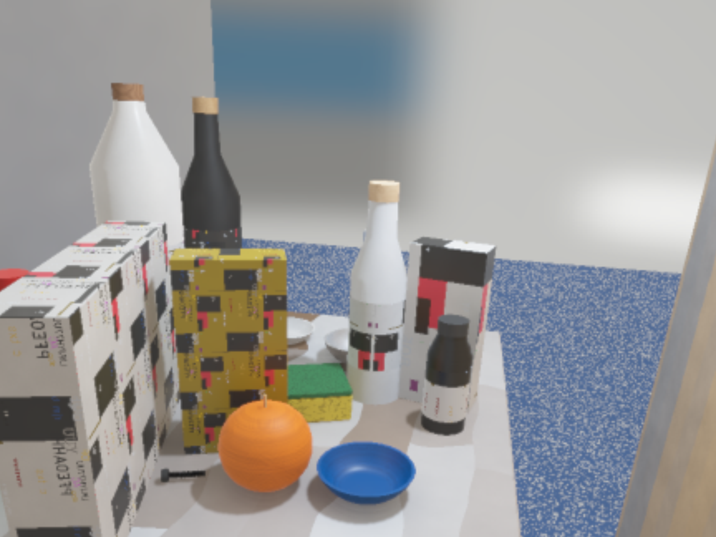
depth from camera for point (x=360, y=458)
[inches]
20.6 inches
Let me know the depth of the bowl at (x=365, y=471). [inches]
20.3 inches
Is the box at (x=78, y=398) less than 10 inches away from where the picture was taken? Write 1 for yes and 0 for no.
0
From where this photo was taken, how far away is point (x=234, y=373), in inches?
20.7 inches
